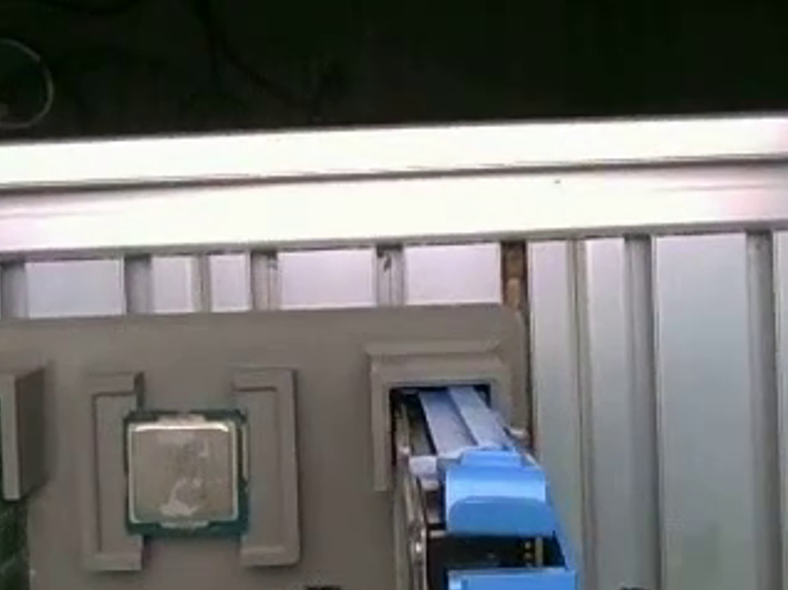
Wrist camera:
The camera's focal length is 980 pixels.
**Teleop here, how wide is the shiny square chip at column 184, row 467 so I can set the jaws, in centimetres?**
It's about 3.6 centimetres across.

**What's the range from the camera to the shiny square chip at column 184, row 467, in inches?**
About 11.4 inches from the camera.

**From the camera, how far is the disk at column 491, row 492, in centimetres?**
Approximately 16.0 centimetres.

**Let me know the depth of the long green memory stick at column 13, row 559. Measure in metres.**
The camera is 0.288 metres from the long green memory stick at column 13, row 559.

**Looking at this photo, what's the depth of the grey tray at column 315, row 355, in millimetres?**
The depth is 303 millimetres.

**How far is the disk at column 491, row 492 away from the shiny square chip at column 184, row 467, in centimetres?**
Roughly 15.6 centimetres.

